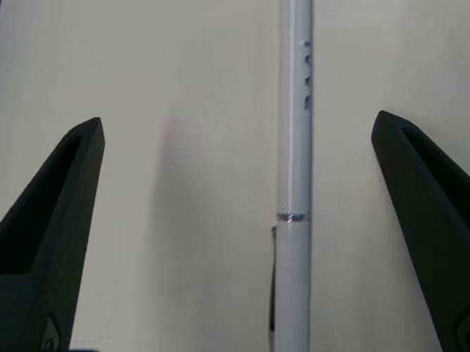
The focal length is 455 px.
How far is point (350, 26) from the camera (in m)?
0.132
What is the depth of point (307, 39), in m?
0.138
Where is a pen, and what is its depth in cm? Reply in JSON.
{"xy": [294, 124], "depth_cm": 13.7}
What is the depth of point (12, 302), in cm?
6.8
